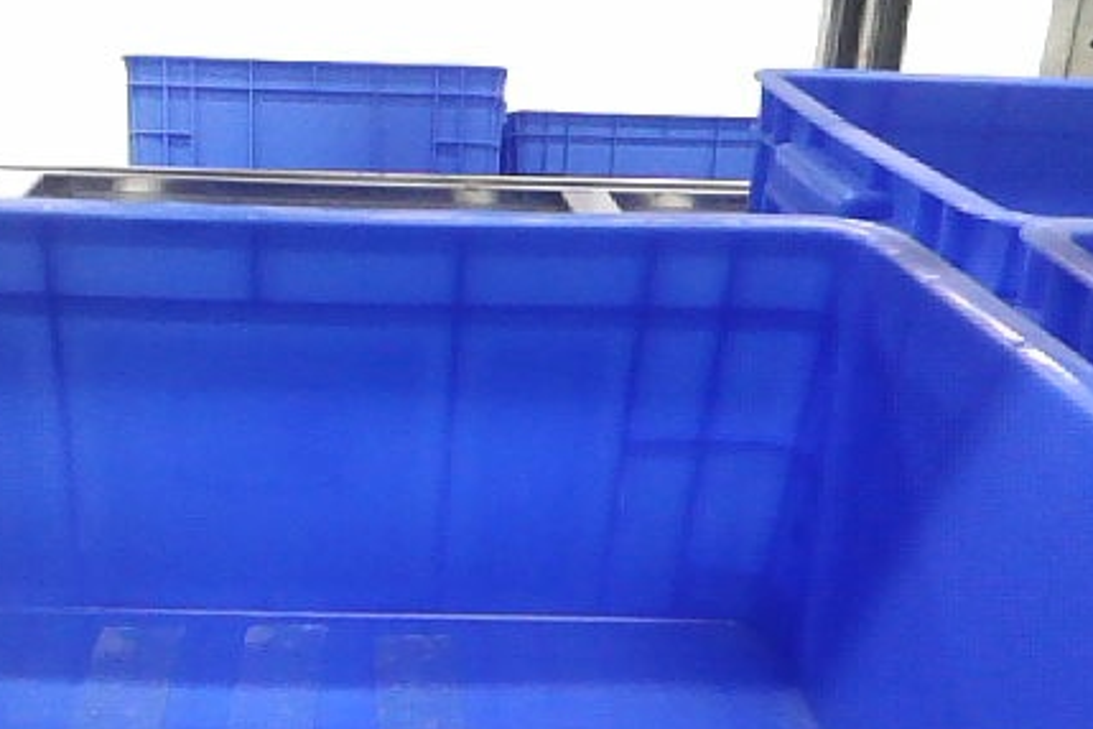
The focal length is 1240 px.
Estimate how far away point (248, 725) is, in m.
0.41
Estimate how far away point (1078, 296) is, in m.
0.37
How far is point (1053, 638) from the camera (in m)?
0.29
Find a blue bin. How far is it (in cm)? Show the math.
Location: (202, 110)
Edge pixels: (132, 110), (503, 122)
Size in the image = sqrt((503 - 132)^2 + (122 - 110)^2) = 371 px
Real size: about 30.9 cm
Depth = focal length * real size / size in the image = 1240 * 30.9 / 371 = 103.3 cm
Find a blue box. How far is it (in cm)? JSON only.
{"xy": [600, 146], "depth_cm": 115.9}
